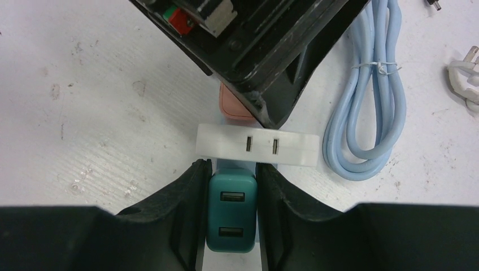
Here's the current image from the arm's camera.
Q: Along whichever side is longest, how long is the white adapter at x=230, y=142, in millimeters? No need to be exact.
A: 58 mm
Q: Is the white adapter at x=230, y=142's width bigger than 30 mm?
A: No
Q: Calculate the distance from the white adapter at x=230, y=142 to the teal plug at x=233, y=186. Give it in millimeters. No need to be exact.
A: 24 mm
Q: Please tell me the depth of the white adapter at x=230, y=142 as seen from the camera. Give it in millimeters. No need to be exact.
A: 115 mm
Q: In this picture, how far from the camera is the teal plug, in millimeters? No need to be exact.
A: 123 mm
